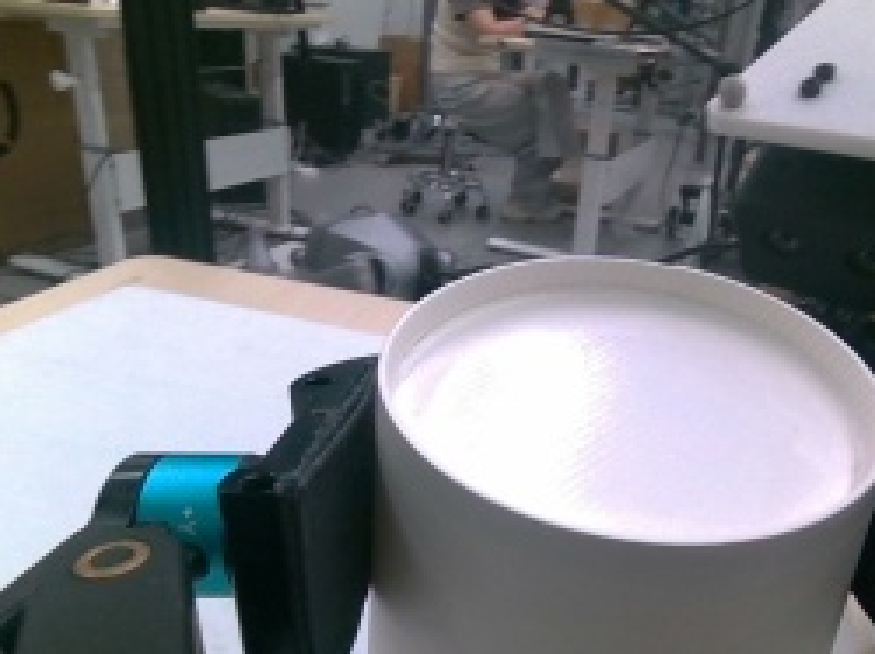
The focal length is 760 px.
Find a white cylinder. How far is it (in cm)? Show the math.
Pixel: (638, 424)
Edge pixels: (378, 536), (853, 560)
Span in the image = √((853 - 378)² + (560 - 536)²) = 476 px
Physical span ≈ 5.2 cm
Depth = focal length · physical span / span in the image = 760 · 5.2 / 476 = 8.3 cm
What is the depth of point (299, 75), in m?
3.776
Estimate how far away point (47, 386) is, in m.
0.421
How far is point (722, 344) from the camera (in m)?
0.101
